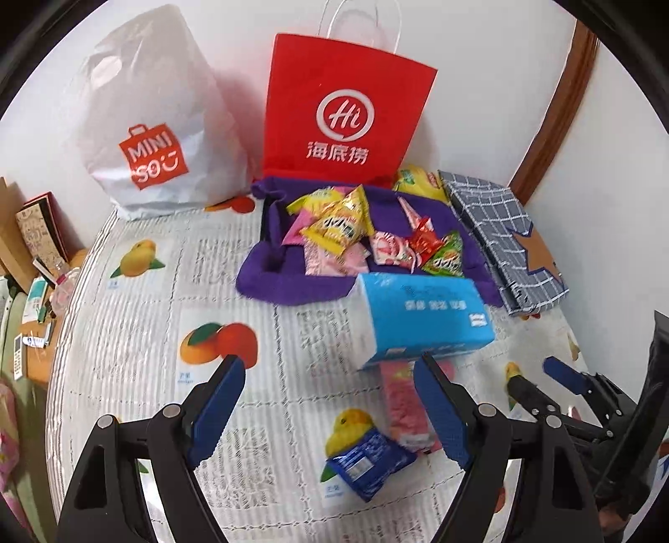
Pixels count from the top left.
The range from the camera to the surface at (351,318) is 10.9 inches.
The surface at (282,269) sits 12.1 inches from the camera.
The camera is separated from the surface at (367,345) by 9.1 inches.
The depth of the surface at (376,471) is 6.9 inches.
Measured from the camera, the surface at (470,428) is 2.5 inches away.
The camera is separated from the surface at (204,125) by 9.6 inches.
